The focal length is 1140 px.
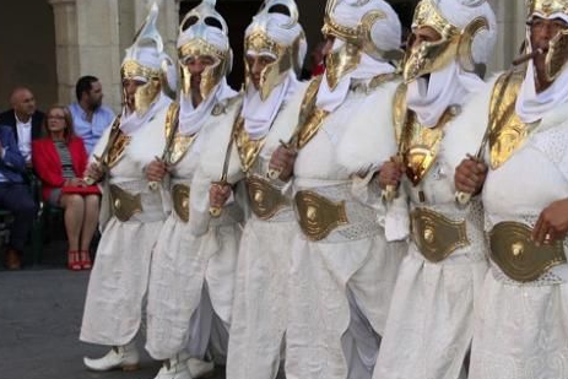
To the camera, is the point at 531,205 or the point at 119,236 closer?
the point at 531,205

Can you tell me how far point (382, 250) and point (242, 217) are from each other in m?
1.03

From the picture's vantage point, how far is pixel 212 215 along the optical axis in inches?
207

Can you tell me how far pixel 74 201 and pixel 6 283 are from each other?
0.95 metres

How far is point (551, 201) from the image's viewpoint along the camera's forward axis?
11.6ft

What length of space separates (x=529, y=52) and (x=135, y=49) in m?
2.99

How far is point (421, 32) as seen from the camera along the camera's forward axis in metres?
4.11

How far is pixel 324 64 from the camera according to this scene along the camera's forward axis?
495 centimetres

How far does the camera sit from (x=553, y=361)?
3.61m

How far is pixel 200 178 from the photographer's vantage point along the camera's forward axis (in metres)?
5.34

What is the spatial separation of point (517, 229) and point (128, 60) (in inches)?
122

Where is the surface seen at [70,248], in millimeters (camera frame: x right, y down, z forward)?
(-1699, 469, 9177)

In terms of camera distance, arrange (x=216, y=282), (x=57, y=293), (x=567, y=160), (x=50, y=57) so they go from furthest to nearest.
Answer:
(x=50, y=57) → (x=57, y=293) → (x=216, y=282) → (x=567, y=160)

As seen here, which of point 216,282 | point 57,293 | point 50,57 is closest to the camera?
point 216,282

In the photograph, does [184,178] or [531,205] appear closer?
[531,205]

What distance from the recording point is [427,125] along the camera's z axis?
4174mm

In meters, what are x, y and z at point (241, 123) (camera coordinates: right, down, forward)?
(-0.20, -0.30, 5.24)

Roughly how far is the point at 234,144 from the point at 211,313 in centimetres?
103

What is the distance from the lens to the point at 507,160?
367cm

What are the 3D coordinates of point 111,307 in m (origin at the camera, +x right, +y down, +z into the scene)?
(-0.90, 0.61, 5.97)

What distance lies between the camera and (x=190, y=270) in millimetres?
5569

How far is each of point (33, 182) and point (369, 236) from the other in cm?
514

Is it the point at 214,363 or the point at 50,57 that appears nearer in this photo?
the point at 214,363
